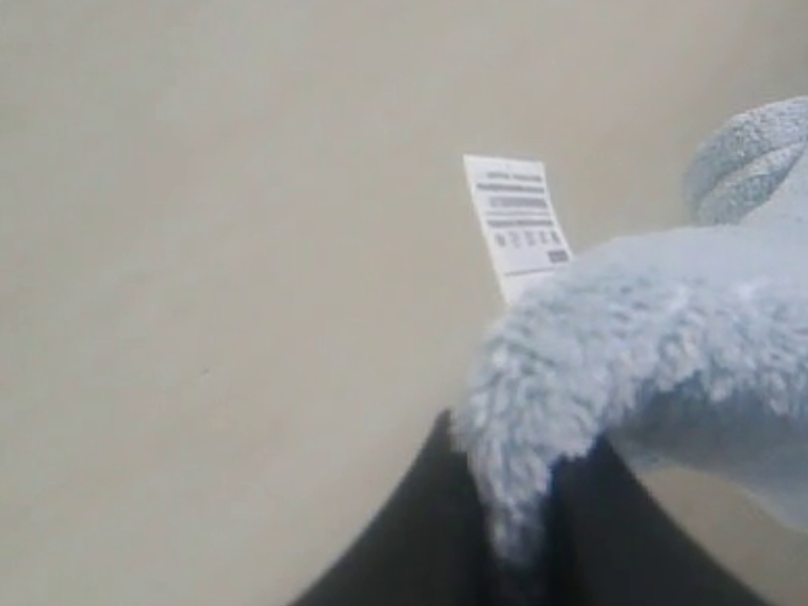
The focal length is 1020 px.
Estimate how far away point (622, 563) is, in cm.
8.1
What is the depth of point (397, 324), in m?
0.398
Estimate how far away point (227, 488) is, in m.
0.396
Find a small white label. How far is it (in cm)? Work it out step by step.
Position in the image: (509, 189)
Opposite edges: (482, 231), (553, 209)
Size in pixels = √((553 - 482)² + (231 - 209)²) = 74 px
Actual size ≈ 2.9 cm
Distance from the camera = focal length × actual size / size in pixels = 1020 × 2.9 / 74 = 40.0 cm
